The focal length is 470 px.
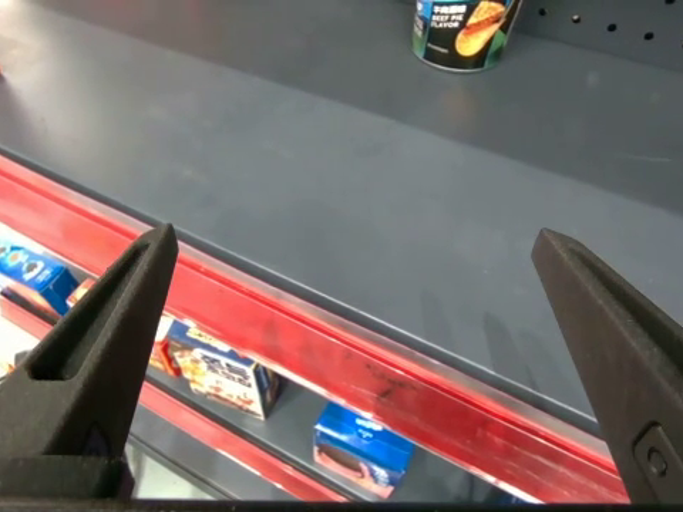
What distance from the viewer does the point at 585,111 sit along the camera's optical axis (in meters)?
0.328

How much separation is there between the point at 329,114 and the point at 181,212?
4.85 inches

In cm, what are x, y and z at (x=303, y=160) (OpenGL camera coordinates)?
(-2.4, 5.9, -28.5)

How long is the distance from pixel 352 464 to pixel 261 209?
1.066ft

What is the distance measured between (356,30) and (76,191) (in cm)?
25.0

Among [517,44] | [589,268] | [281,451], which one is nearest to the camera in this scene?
[589,268]

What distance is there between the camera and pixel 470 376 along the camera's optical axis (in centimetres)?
21.3

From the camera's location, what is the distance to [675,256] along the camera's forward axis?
0.256m

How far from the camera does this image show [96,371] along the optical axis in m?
0.077

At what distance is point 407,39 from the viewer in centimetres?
37.5

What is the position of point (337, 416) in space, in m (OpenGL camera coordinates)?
(-0.004, -0.157, -0.455)

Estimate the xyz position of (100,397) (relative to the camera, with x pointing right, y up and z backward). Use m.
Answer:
(-0.042, -0.024, -0.078)

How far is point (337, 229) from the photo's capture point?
0.254m

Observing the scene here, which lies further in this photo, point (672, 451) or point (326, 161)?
point (326, 161)

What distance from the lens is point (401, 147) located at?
11.71 inches

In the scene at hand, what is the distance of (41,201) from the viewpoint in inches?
10.08

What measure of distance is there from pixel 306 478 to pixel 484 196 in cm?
41.1

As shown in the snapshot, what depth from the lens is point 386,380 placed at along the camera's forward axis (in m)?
0.219

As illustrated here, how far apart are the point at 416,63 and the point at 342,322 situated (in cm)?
23.1

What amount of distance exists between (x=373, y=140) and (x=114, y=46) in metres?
0.217

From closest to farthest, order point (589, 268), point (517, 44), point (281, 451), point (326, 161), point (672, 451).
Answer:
point (672, 451) < point (589, 268) < point (326, 161) < point (517, 44) < point (281, 451)

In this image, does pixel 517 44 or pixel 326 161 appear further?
pixel 517 44

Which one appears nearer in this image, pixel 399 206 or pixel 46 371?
pixel 46 371
